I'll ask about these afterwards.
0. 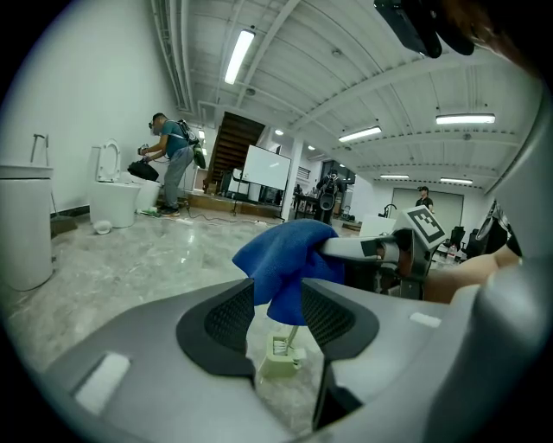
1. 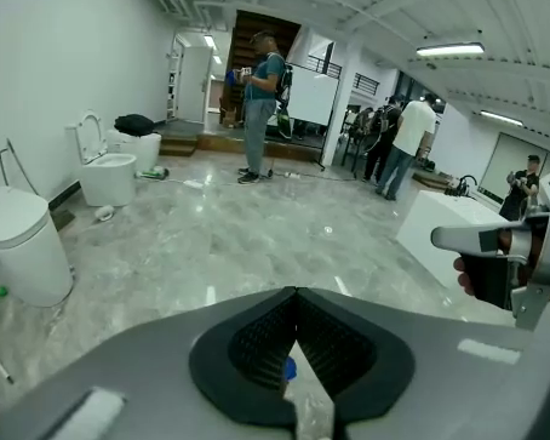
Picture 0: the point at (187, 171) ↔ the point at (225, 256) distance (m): 4.33
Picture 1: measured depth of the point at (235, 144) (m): 3.14
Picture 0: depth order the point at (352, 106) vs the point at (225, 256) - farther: point at (352, 106)
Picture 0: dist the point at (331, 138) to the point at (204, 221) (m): 4.20
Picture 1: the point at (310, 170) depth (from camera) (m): 3.10
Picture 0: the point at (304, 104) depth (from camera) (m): 2.41
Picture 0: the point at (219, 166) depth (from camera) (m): 4.50
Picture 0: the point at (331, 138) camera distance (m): 3.58
